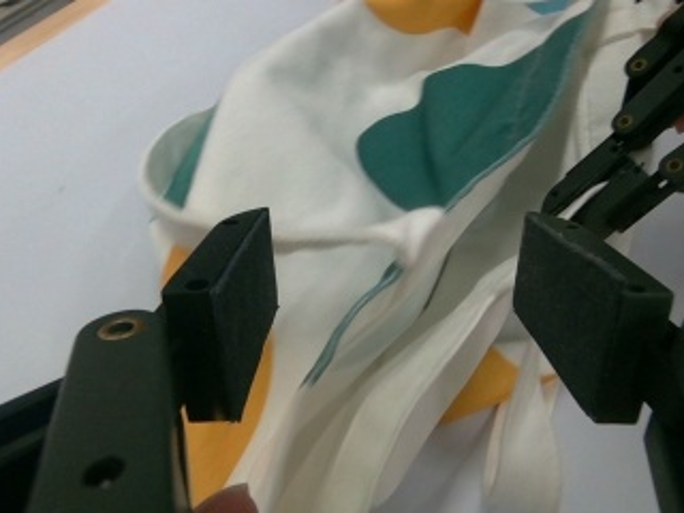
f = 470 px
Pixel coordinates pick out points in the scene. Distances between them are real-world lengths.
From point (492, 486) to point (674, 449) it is 15.1 cm.
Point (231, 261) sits 8.6 cm from the camera.
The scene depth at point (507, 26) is 29.2 cm.
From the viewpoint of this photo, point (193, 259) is 8.8 cm away.
